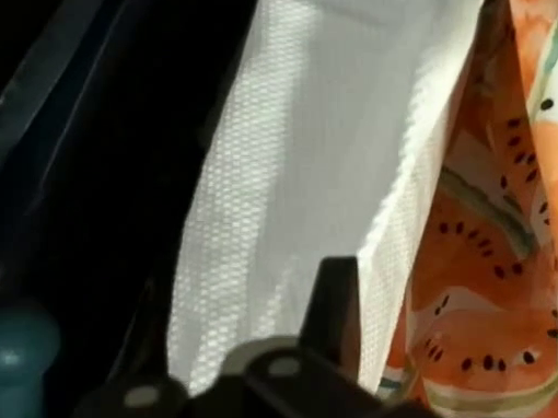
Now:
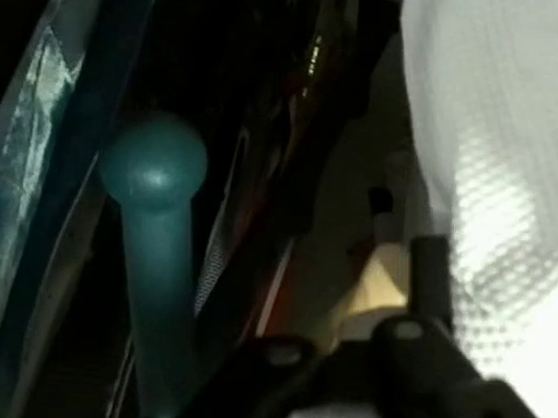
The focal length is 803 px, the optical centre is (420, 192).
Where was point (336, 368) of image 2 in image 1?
on the gripper
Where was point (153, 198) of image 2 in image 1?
[4, 374]
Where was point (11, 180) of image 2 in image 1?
out of view
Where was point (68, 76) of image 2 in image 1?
out of view
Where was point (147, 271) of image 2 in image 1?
out of view
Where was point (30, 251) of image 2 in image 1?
out of view
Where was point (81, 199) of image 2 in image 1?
out of view
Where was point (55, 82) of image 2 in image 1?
out of view
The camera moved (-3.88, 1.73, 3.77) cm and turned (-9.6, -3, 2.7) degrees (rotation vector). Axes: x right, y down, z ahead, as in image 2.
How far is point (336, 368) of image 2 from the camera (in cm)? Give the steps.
Same point in image 1: it moves with the camera, so can't triangulate
Depth ≈ 12.4 cm
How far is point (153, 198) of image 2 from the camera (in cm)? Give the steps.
Same point in image 1: (4, 374)
Lens distortion: small
With the camera's turn undone = (4, 374) rotated by (9.6, 3, -2.7) degrees = (71, 251)
Disparity in x = 71 − 153 = -82 px
Pixels from centre = 71 − 420 = -349 px
Depth = (focal length × move right − pixels from centre × move ahead) / disparity = (803 × (-3.88) − (-349) × 3.77) / (-82) = (-3115.64 − (-1315.73)) / (-82) = -1799.91 / (-82) = 22.0 cm
